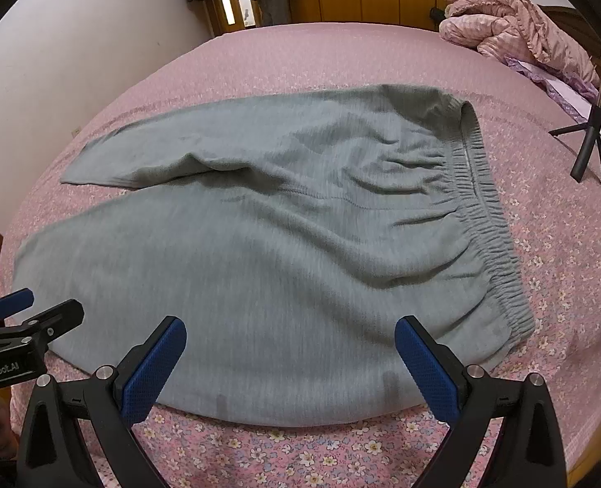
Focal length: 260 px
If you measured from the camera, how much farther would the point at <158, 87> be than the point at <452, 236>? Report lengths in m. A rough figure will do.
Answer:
0.27
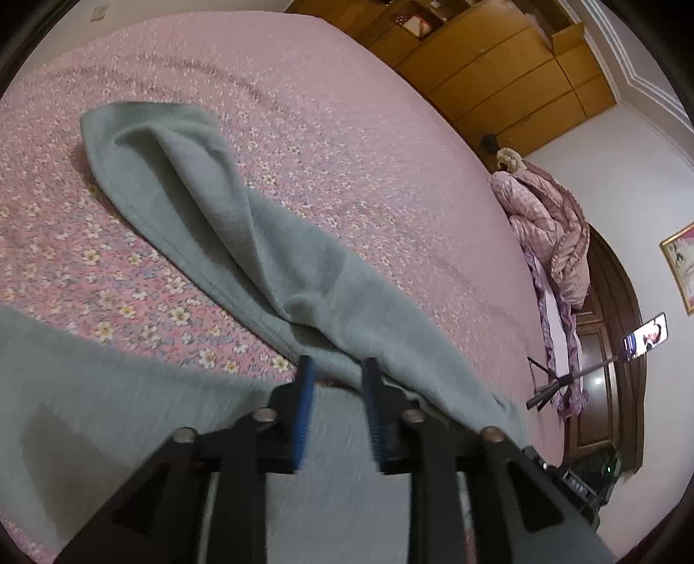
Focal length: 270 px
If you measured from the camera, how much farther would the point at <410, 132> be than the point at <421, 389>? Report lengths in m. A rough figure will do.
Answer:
0.30
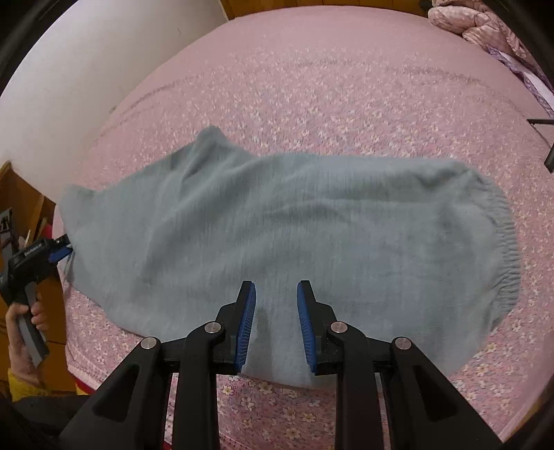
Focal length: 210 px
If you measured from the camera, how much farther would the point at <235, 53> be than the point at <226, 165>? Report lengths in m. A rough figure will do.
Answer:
0.17
